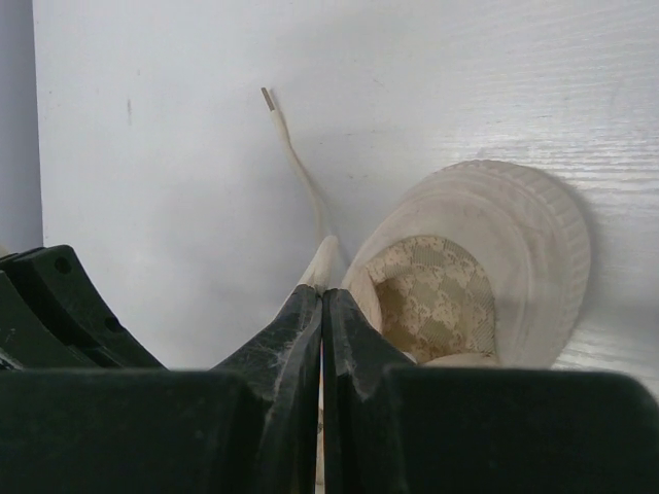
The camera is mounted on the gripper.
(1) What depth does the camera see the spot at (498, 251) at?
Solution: 163 millimeters
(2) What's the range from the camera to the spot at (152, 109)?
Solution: 411 millimeters
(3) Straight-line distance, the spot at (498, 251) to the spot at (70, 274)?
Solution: 174 millimeters
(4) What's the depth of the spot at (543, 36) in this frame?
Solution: 194 millimeters
